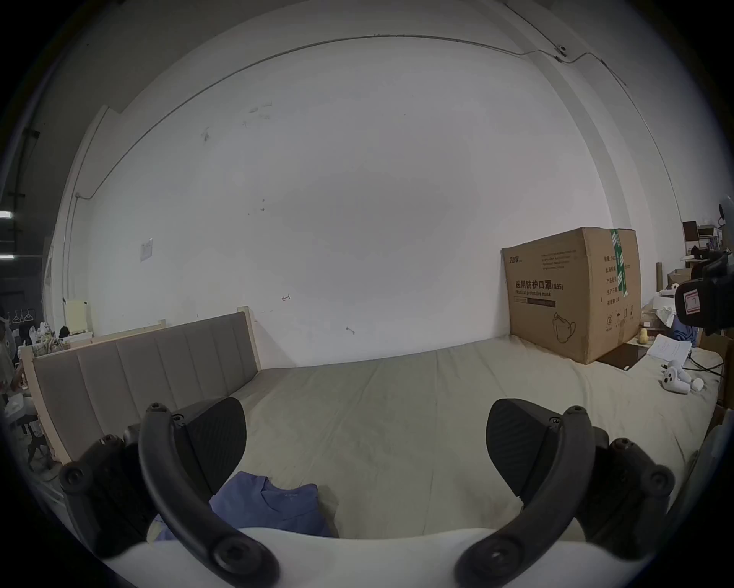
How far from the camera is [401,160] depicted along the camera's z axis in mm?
1097

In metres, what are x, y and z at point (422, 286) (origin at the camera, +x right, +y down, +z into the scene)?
(0.294, -0.045, 1.133)

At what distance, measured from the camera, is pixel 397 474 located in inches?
13.51

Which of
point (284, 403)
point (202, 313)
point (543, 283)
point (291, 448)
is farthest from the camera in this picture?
point (202, 313)

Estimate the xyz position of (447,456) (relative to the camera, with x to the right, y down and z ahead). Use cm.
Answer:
(17.3, 34.8, 36.5)

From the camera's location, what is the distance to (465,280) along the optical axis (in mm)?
1121

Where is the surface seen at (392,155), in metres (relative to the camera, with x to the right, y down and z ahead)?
(0.148, -0.816, 1.097)

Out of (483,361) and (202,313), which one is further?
(202,313)

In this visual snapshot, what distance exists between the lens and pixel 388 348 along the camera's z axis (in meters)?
1.152

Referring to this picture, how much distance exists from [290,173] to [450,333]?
51.90 inches

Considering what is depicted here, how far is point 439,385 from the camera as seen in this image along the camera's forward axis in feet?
2.319

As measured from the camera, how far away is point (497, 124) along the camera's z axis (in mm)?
1031

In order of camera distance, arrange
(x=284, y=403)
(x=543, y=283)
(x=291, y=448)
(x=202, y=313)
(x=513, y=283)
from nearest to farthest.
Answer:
1. (x=291, y=448)
2. (x=284, y=403)
3. (x=543, y=283)
4. (x=513, y=283)
5. (x=202, y=313)

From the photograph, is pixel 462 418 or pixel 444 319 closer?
pixel 462 418

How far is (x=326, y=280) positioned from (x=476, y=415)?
936 mm

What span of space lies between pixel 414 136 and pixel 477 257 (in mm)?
827

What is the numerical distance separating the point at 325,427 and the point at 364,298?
70.7 cm

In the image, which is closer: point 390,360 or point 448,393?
point 448,393

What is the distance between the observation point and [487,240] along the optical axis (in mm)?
1102

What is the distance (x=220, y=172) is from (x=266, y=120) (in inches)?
19.65

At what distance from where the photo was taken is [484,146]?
1.057 meters

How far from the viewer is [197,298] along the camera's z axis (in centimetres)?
118.8

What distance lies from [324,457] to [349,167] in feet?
4.318
